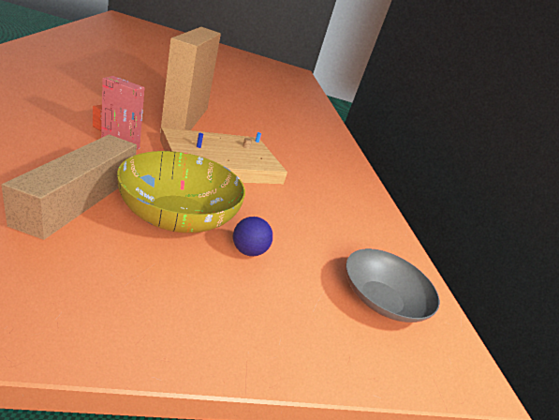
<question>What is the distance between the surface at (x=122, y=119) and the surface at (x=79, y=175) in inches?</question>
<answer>6.4 in</answer>
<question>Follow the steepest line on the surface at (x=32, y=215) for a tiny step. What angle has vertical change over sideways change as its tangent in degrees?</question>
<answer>90 degrees</answer>
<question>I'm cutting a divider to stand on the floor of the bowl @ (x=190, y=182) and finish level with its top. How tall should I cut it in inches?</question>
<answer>1.7 in</answer>
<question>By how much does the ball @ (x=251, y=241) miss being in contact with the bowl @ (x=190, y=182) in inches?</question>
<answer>0.4 in</answer>
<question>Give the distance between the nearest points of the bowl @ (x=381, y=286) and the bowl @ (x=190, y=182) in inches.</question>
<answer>5.1 in</answer>
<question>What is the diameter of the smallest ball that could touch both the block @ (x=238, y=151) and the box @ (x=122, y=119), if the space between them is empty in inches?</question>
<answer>1.3 in</answer>
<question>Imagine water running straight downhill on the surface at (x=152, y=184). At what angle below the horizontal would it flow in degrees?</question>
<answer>40 degrees</answer>
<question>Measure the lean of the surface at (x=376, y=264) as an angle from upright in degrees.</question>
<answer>52 degrees</answer>
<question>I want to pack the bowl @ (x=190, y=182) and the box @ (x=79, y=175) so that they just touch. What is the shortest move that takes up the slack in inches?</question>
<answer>0.5 in</answer>
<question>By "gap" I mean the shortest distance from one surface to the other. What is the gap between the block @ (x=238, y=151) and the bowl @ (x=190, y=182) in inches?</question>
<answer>0.6 in</answer>
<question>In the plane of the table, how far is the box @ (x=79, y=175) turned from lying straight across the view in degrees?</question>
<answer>77 degrees</answer>
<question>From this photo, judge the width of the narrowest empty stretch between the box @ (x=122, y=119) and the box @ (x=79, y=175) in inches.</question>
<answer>2.2 in</answer>
